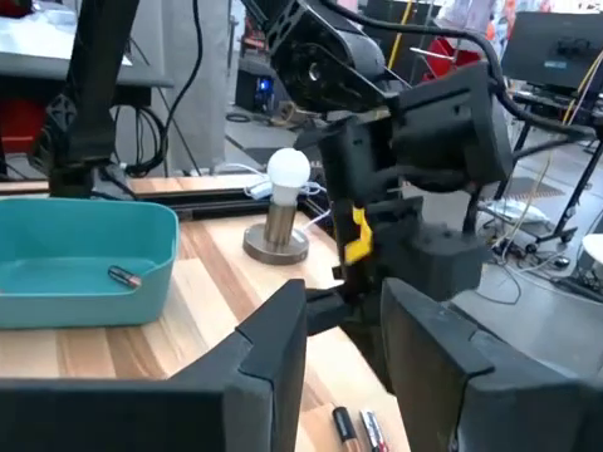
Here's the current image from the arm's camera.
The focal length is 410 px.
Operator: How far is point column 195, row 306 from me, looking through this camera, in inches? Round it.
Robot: 18 inches
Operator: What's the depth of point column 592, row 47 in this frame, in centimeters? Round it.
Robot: 241 centimeters
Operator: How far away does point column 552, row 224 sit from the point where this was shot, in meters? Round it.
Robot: 3.12 meters
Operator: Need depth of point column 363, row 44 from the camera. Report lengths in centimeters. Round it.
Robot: 30 centimeters
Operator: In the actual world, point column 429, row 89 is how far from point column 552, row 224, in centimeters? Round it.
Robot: 340 centimeters
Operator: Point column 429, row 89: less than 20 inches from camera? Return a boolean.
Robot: True
